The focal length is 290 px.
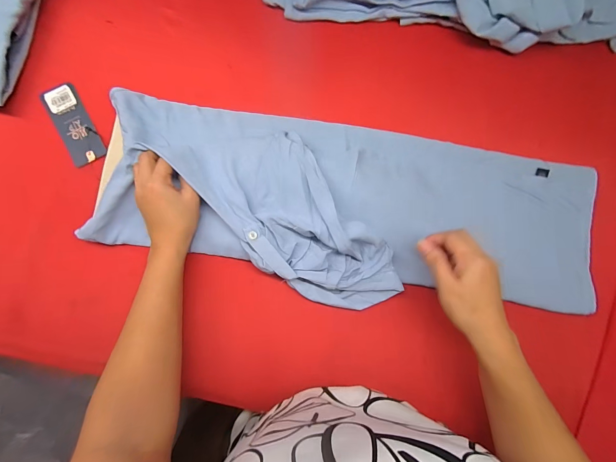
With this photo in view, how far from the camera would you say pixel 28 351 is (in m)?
0.386

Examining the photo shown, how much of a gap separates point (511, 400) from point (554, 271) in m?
0.209

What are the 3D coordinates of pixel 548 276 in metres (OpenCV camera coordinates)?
(0.328, 0.062, 0.396)

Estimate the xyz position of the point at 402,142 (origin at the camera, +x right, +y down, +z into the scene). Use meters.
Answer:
(0.137, -0.128, 0.419)

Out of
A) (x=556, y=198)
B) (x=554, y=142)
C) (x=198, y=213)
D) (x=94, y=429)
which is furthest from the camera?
(x=554, y=142)

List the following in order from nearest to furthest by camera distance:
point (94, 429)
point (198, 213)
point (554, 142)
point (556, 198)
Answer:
point (94, 429) → point (198, 213) → point (556, 198) → point (554, 142)

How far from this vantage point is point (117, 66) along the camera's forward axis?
430 mm

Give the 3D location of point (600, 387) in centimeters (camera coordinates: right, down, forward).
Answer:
(38.8, 20.8, 38.6)

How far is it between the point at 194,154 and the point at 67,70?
0.760 ft

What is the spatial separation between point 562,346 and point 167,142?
607 mm

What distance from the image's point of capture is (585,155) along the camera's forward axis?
1.520 feet

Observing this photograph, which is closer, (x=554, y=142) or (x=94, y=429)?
(x=94, y=429)

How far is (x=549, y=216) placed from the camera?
1.339ft

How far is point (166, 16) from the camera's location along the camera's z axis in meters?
0.443

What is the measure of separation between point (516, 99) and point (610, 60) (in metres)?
0.137

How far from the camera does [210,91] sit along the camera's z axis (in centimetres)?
48.5

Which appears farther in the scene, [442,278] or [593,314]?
[593,314]

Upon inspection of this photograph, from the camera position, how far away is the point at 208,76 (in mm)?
479

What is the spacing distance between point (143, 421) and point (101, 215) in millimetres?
250

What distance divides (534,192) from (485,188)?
69 millimetres

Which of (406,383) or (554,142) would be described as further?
(554,142)

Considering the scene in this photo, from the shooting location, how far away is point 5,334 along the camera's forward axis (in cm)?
37.4

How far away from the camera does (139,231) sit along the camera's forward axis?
39.7cm
